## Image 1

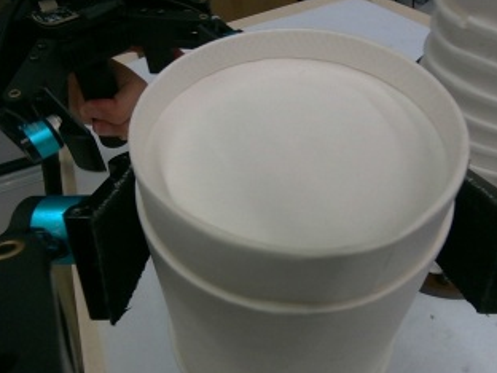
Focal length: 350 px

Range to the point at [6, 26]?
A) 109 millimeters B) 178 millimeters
B)
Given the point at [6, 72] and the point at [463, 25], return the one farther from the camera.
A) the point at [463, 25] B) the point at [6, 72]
B)
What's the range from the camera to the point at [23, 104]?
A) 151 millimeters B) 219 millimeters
A)
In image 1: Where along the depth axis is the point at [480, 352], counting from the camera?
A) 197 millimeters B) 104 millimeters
A)
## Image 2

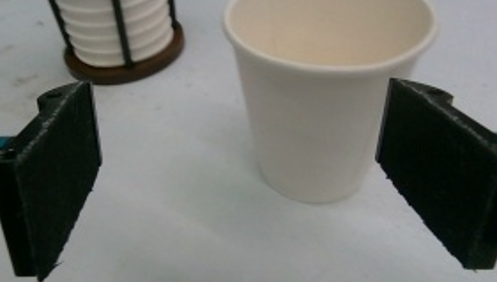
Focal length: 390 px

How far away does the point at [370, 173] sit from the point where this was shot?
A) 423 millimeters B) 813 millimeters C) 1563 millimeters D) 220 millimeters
D)
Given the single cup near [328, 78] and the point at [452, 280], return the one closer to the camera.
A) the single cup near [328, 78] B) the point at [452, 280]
A)
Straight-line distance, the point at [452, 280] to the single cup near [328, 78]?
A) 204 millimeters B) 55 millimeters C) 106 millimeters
C)
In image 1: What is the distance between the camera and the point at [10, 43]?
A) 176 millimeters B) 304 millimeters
A)
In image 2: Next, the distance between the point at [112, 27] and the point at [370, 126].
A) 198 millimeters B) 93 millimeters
A)
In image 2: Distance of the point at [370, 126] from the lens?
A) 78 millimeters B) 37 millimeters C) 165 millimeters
C)
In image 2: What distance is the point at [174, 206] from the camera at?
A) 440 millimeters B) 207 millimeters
B)
